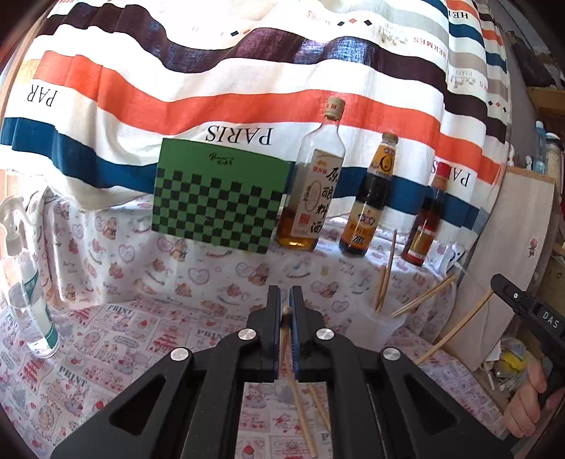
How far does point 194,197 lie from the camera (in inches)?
10.36

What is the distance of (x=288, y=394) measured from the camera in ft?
0.778

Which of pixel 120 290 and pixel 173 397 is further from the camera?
pixel 120 290

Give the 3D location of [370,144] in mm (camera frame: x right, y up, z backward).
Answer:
(173, 179, -370)

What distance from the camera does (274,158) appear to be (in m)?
0.258

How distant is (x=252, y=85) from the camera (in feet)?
0.952

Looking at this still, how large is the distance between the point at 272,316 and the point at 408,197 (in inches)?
14.89

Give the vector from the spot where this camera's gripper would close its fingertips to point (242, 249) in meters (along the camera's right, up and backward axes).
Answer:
(-0.054, 0.015, -0.172)

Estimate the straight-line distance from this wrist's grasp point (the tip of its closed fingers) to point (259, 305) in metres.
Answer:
0.245

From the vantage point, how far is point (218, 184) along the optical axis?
261 mm

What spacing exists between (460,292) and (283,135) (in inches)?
22.83

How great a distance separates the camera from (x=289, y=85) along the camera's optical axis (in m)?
0.326

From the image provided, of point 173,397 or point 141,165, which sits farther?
point 141,165

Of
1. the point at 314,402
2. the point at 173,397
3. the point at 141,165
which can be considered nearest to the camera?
the point at 173,397

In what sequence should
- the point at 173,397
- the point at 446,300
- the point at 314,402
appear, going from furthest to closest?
the point at 446,300 > the point at 314,402 > the point at 173,397

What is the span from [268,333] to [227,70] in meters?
0.341

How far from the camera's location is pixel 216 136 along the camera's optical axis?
0.354 meters

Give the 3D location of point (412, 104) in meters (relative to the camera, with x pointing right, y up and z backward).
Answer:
(0.250, 0.250, -0.299)

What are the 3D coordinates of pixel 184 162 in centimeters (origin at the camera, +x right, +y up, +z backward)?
(-12.3, 9.3, -24.4)

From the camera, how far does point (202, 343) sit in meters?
0.285

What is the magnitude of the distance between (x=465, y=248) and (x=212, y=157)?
0.607 meters

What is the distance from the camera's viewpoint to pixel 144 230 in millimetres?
289

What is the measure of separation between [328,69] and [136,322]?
0.530 metres

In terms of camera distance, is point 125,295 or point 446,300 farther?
point 446,300

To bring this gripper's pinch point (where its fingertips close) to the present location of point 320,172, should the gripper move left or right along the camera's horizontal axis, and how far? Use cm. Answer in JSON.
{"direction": "right", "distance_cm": 5.8}

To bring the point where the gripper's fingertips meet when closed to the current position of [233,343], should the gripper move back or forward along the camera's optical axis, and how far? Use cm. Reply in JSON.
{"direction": "back", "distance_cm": 6.1}

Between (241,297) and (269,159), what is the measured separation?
22.2 cm
